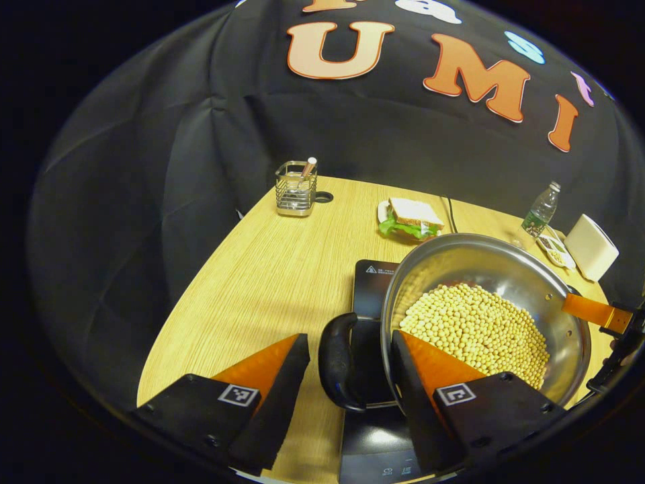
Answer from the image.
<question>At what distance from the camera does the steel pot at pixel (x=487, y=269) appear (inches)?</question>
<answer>It's roughly 9.0in from the lens.</answer>
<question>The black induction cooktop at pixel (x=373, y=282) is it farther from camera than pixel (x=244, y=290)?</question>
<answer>nope</answer>
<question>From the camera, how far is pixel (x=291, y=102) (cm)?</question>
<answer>54.0cm, roughly.</answer>
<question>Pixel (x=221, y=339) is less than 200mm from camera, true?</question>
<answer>nope</answer>
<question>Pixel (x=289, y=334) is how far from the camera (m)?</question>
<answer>Its depth is about 0.262m.</answer>
